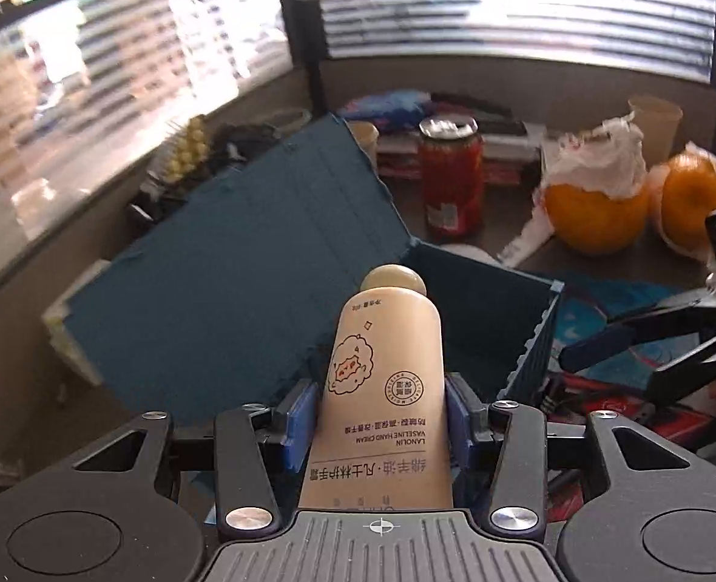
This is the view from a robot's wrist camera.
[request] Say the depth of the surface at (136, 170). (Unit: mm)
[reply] roughly 449mm
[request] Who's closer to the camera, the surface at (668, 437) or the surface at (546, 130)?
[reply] the surface at (668, 437)
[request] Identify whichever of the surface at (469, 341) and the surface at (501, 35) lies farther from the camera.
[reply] the surface at (501, 35)
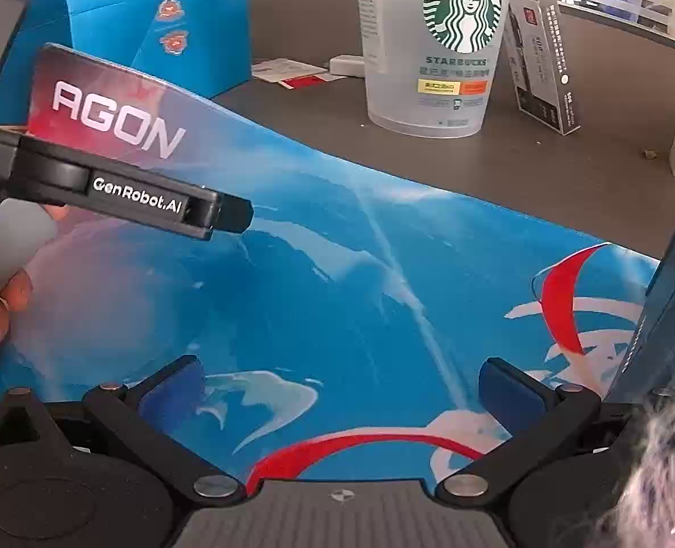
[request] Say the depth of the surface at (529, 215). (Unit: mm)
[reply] roughly 251mm
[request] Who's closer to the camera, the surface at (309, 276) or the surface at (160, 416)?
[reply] the surface at (160, 416)
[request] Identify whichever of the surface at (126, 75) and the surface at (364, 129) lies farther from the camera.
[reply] the surface at (364, 129)
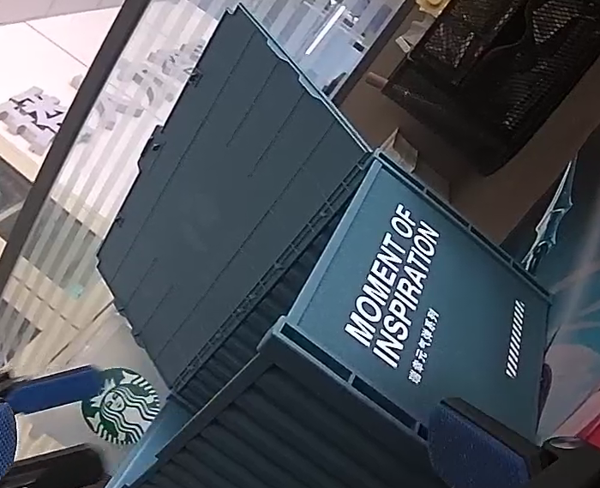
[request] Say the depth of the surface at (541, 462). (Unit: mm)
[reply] roughly 95mm
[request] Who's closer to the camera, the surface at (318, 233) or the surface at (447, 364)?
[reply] the surface at (447, 364)
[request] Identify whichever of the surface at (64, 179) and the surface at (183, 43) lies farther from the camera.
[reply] the surface at (64, 179)
